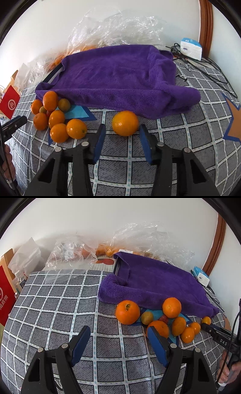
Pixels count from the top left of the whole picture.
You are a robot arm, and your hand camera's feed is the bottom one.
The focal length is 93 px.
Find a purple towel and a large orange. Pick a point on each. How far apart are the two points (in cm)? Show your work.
Purple towel: pixel (156, 282), depth ≈ 25.6 cm
Large orange: pixel (128, 311), depth ≈ 14.2 cm
Offset in the image plane ≈ 12.2 cm
Depth offset = 25.6 - 14.2 = 11.4 cm
Distance = √(offset in the image plane² + depth offset²) = √(12.2² + 11.4²) = 16.7 cm
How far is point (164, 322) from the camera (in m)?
0.156
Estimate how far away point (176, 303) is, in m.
0.147
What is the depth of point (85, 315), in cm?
15.6
